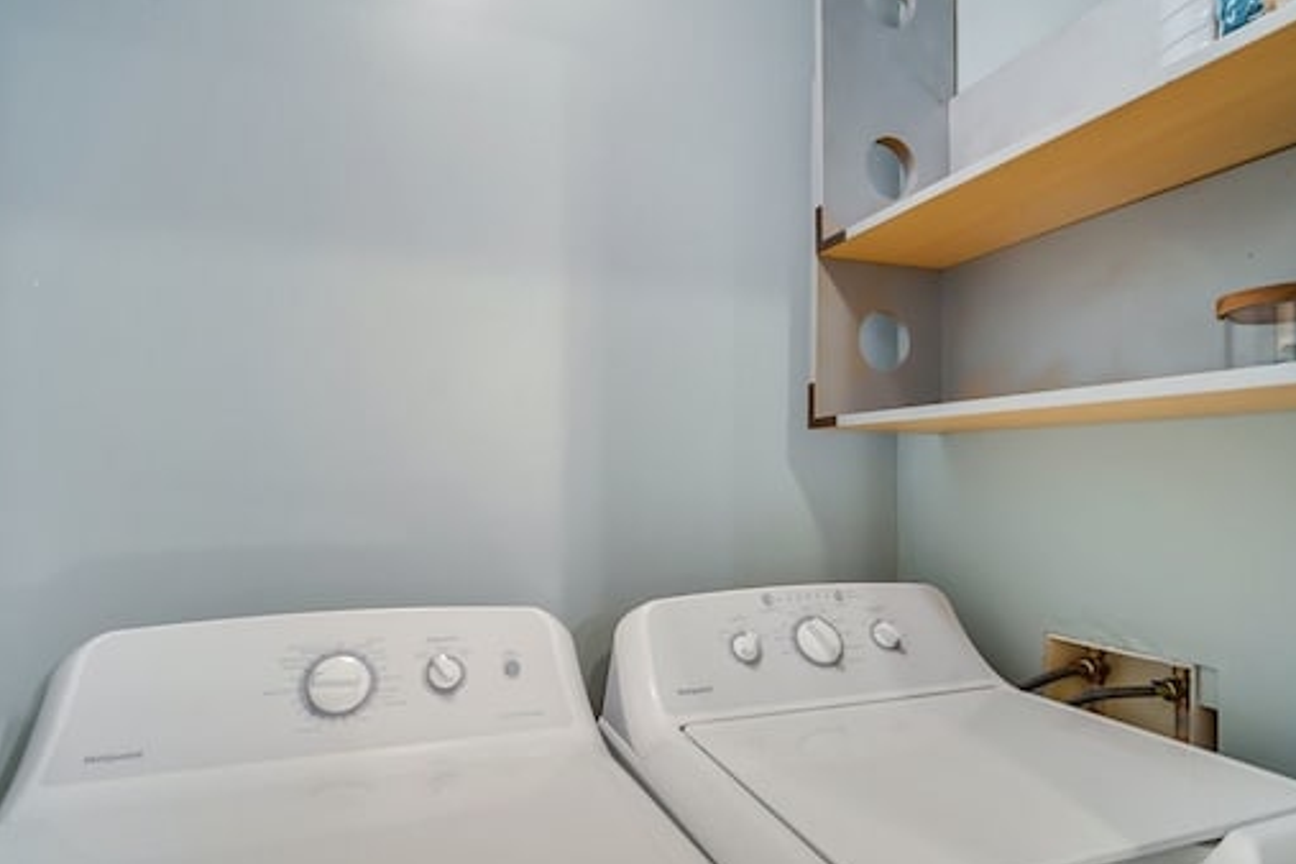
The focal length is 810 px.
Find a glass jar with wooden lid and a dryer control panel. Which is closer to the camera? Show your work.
Glass jar with wooden lid: at (1292, 320), depth ≈ 80.0 cm
Dryer control panel: at (308, 686), depth ≈ 90.4 cm
Compare the depths: 80.0 < 90.4
Closer: glass jar with wooden lid
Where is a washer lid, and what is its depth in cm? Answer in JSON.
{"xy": [985, 788], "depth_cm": 78.3}
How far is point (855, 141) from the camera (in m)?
1.254
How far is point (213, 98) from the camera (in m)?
1.033
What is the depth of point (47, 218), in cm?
97.0
